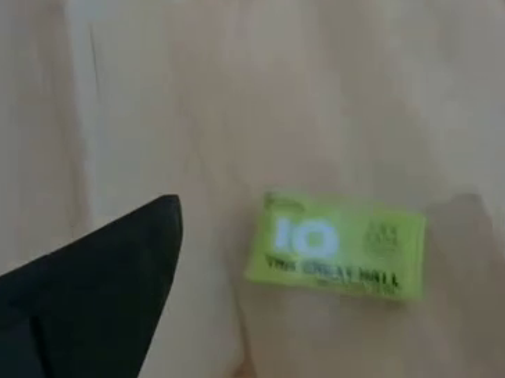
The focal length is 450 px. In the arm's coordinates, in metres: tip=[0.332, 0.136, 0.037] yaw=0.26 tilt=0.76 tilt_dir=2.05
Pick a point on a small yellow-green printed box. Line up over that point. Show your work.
Small yellow-green printed box: pixel (339, 247)
Spot straight below the gripper: (370, 241)
Offset right in the picture ≈ -0.010 m
Offset up in the picture ≈ -0.002 m
Picture right, in the arm's axes = (cos(yaw), sin(yaw)) = (cos(0.26), sin(0.26)) = (0.966, 0.257)
Picture up, in the arm's axes = (-sin(yaw), cos(yaw)) = (-0.257, 0.966)
Move = offset right × picture right + offset up × picture up = -0.010 × (0.966, 0.257) + (-0.002) × (-0.257, 0.966) = (-0.009, -0.005) m
Target = tip + move = (0.332, 0.136) + (-0.009, -0.005) = (0.323, 0.131) m
Distance to move = √((-0.009)² + (-0.005)²) = 0.010 m
Lined up before the move (within 0.02 m)? 0.010 < 0.02, so yes
